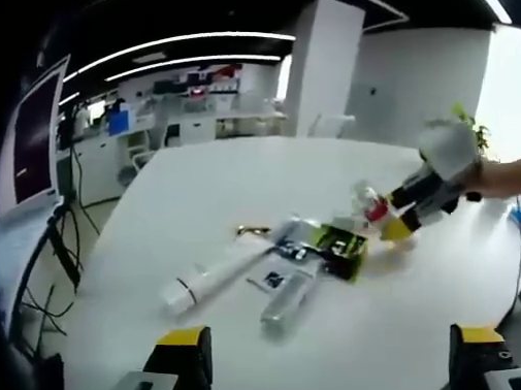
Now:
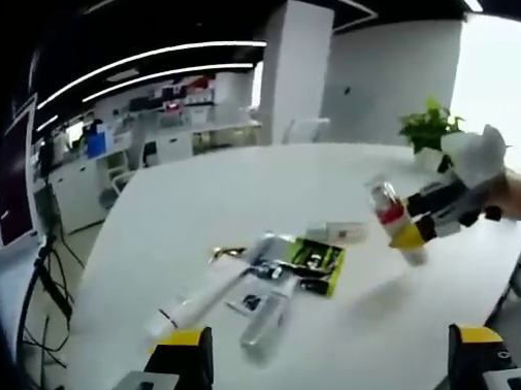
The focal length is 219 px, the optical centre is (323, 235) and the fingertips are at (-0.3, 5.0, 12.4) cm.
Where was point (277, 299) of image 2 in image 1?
[302, 278]
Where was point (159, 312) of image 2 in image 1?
[177, 280]
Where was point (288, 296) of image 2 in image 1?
[312, 277]
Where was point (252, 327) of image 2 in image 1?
[274, 304]
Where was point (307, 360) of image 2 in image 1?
[328, 342]
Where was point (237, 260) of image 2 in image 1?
[261, 239]
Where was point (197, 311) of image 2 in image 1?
[217, 283]
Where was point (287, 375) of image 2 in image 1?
[304, 356]
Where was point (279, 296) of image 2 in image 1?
[304, 275]
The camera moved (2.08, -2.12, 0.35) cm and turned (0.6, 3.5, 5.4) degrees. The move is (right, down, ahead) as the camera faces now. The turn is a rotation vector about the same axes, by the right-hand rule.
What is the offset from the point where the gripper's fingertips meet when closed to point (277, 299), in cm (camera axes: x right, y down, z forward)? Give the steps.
Match in image 1: (302, 278)
Lens distortion: too large to triangulate
Estimated depth: about 26.1 cm
Right of the camera: about -5.9 cm
Down from the camera: about 8.1 cm
From the fingertips = (right, down, depth) - fingertips = (-5.9, 8.1, 26.1) - (-0.3, 5.0, 12.4) = (-5.6, 3.1, 13.7) cm
Between the fingers? no
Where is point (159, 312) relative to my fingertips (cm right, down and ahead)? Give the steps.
Match in image 1: (177, 280)
Lens distortion: too large to triangulate
Estimated depth: about 20.7 cm
Right of the camera: about -21.0 cm
Down from the camera: about 9.8 cm
From the fingertips = (right, down, depth) - fingertips = (-21.0, 9.8, 20.7) - (-0.3, 5.0, 12.4) = (-20.7, 4.8, 8.3) cm
Between the fingers? no
